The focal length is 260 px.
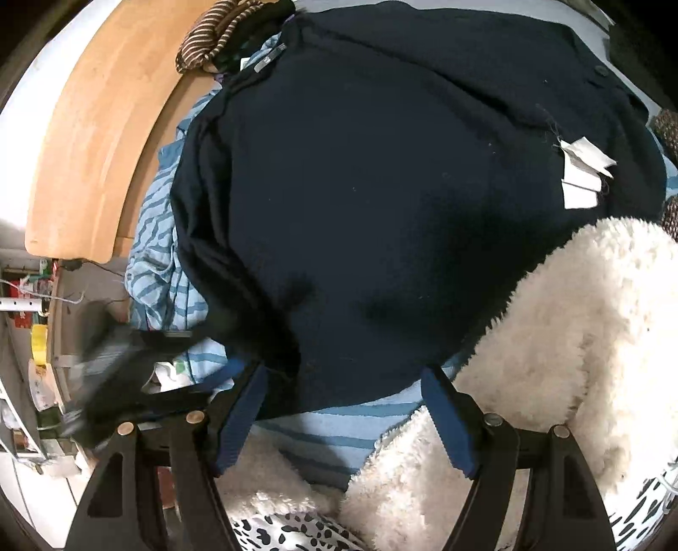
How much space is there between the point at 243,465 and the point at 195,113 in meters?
0.740

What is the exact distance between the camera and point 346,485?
0.235m

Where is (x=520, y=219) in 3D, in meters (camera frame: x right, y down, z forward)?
(0.131, -0.054, 0.151)

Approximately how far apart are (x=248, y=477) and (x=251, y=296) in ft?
0.665

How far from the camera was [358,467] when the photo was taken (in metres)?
0.227

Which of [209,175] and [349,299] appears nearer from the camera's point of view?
[349,299]

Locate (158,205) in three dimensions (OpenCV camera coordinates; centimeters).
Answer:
(-41.4, -20.3, 46.5)

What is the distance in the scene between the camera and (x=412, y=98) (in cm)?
19.8

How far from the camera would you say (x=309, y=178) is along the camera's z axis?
10.50 inches

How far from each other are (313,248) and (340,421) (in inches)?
6.92

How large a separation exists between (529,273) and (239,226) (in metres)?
0.336

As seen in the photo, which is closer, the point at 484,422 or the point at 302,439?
the point at 484,422

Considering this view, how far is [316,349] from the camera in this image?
0.252 meters

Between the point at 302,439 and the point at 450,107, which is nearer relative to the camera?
the point at 450,107

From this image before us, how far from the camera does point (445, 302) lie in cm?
18.5

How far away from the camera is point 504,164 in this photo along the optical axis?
0.154 m

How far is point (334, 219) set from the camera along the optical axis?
24.7 centimetres

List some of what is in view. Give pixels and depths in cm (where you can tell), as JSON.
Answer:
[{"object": "dark navy garment", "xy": [381, 190], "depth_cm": 21.9}, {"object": "blue-and-white striped sheet", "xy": [156, 221], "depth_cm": 45.5}, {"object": "brown striped garment", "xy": [211, 38]}, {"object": "black-and-white spotted cloth", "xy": [293, 529]}, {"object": "white fleecy garment", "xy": [571, 339]}]
